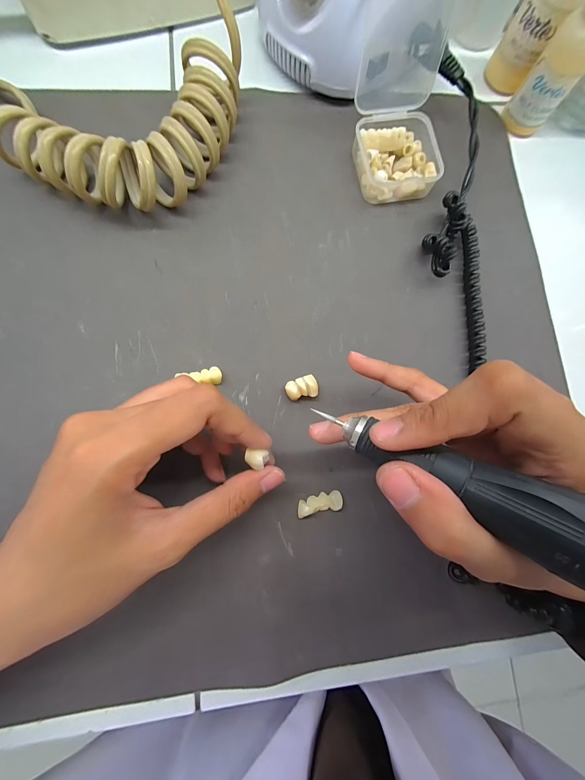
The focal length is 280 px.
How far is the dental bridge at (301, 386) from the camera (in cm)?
17.7
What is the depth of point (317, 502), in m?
0.164
